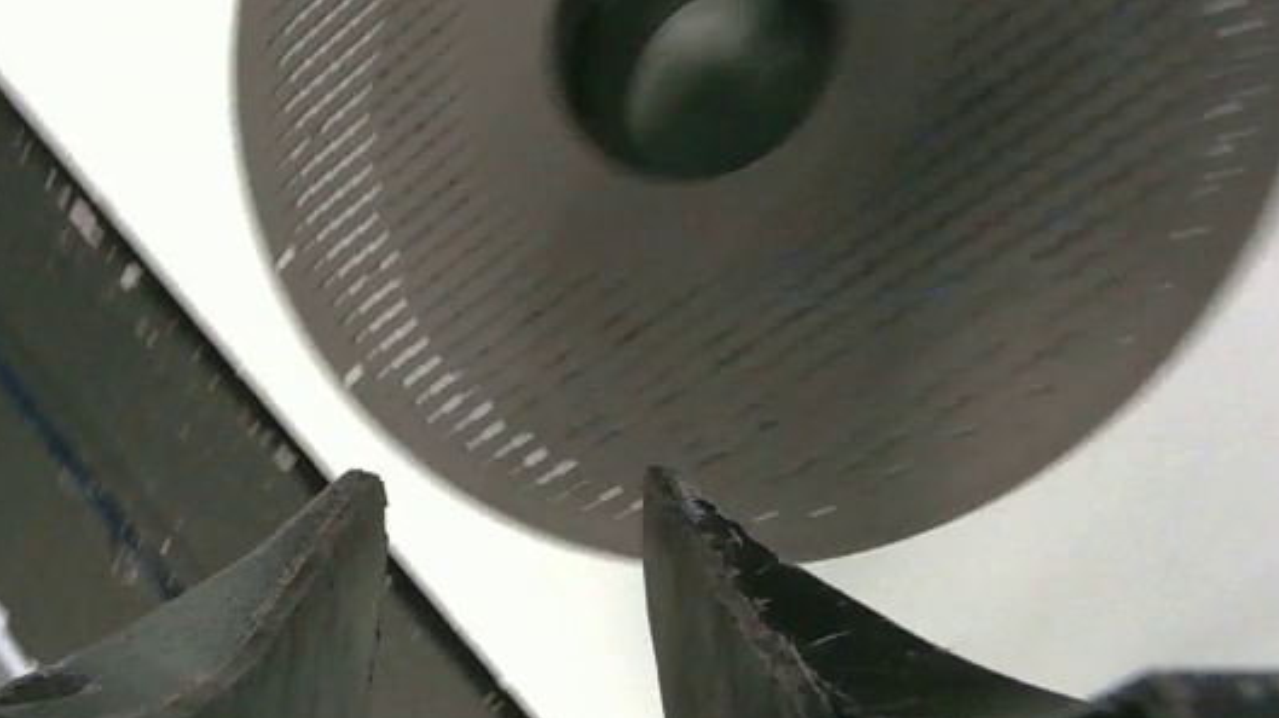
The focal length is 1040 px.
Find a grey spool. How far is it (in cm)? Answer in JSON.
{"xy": [845, 327], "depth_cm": 18.5}
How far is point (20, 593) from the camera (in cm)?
33.8
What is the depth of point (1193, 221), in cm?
16.5
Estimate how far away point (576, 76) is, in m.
0.204
